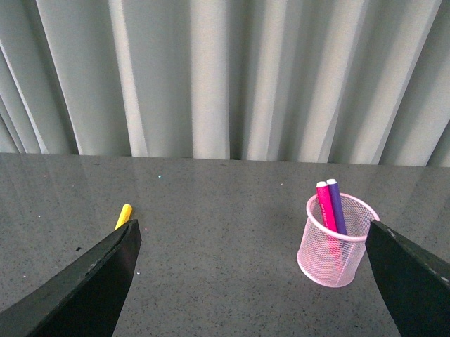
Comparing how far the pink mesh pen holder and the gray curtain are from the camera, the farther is the gray curtain.
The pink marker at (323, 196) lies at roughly thirteen inches from the camera.
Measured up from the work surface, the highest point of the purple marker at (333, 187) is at five inches.
